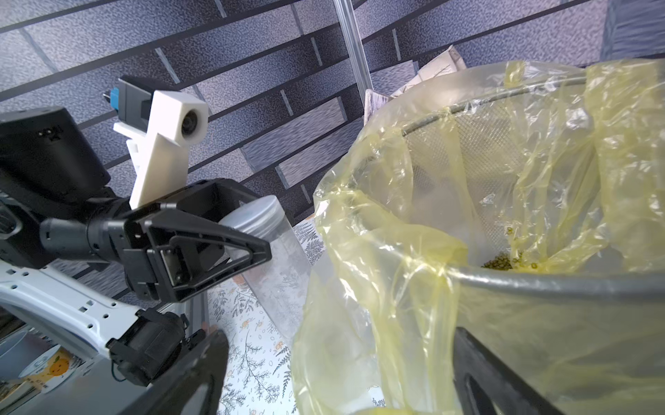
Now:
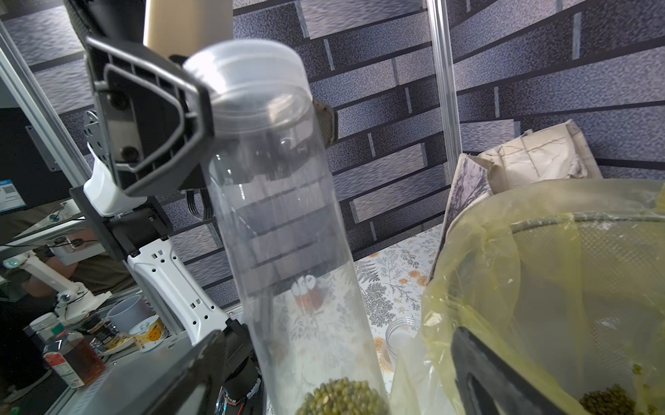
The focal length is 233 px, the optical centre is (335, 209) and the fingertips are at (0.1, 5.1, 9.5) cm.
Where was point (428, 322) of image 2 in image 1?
[317, 212]
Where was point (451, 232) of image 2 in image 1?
[353, 146]
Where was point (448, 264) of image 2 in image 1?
[347, 167]
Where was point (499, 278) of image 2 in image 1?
[392, 171]
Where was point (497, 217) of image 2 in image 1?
[390, 123]
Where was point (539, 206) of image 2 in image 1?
[422, 107]
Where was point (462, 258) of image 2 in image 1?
[360, 161]
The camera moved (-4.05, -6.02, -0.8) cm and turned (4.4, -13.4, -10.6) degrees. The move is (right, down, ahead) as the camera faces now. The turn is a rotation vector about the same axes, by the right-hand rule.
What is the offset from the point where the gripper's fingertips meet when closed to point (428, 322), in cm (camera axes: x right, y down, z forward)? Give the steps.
Match in image 1: (317, 212)
Lens distortion: small, but non-square pixels can throw off triangulation
Depth ~ 16.5 cm
Right of the camera ~ 6.6 cm
Down from the camera ~ 7.5 cm
Offset = (right, down, depth) - fingertips = (6.6, 7.5, 16.5) - (0.1, 5.1, 9.5) = (6.5, 2.4, 7.0) cm
Would the fingertips close on that exact spot? no
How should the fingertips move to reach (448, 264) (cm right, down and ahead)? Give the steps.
Match in image 1: (347, 167)
Lens distortion: small, but non-square pixels can throw off triangulation
Depth ~ 21.7 cm
Right of the camera ~ 10.5 cm
Down from the camera ~ 4.8 cm
Offset = (right, down, depth) - fingertips = (10.5, 4.8, 21.7) - (0.1, 5.1, 9.5) = (10.4, -0.3, 12.2) cm
Would the fingertips close on that exact spot? no
